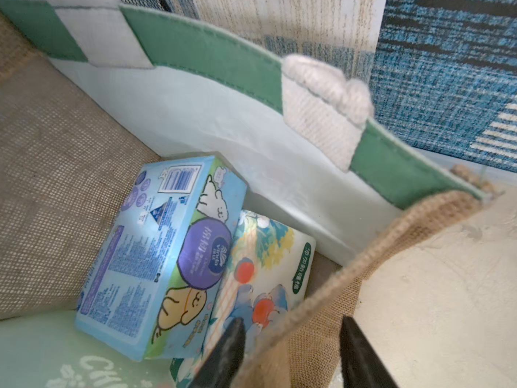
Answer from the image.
1. Would you be wrong to say the light blue pack is in neither the centre nor the right of the picture?
no
2. Seen from the camera, would moving leftward make the gripper's sideways miss of the light blue pack worse?
no
3. To centre the bag located at x=93, y=86 in a zoomed-in view, which direction should the view window pan, left or right?
left
